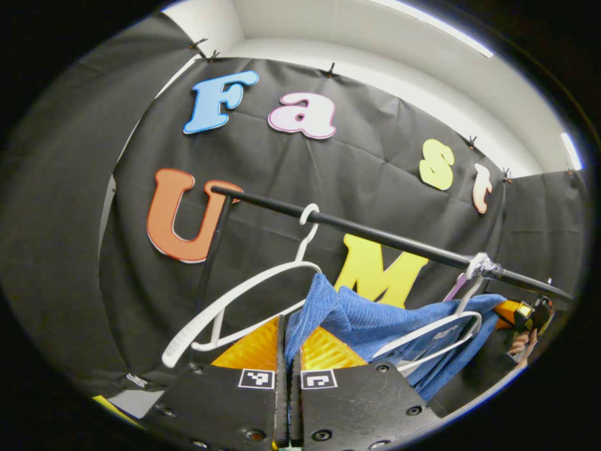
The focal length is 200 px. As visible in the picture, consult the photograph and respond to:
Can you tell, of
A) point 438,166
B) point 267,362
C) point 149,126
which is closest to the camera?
point 267,362

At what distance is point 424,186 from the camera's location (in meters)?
0.599

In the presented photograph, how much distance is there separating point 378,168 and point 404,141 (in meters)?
0.189

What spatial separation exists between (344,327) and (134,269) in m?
0.694

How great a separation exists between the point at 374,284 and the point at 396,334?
1.513ft

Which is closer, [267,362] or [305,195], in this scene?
[267,362]

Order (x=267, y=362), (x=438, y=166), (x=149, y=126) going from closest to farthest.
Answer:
(x=267, y=362) < (x=149, y=126) < (x=438, y=166)

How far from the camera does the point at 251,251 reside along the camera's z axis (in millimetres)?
544

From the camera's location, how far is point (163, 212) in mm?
497

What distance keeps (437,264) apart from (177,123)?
43.02 inches

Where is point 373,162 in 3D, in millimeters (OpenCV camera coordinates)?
(236, -230, 587)

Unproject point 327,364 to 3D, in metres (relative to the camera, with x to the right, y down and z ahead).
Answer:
(0.014, 0.076, 0.074)

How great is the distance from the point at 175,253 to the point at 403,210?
2.378 feet

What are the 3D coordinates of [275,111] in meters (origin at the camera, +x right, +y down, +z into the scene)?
(-0.077, -0.426, 0.558)

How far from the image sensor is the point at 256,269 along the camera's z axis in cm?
54.3

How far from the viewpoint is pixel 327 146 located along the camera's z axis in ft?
1.879

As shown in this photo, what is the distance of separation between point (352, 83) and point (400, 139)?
1.102 feet

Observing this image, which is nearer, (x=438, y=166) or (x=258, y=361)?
(x=258, y=361)

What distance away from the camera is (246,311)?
0.532 meters

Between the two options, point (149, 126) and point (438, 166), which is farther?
point (438, 166)

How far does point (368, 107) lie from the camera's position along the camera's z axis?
1.957 feet

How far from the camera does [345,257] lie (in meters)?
0.575

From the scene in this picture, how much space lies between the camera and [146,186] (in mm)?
486
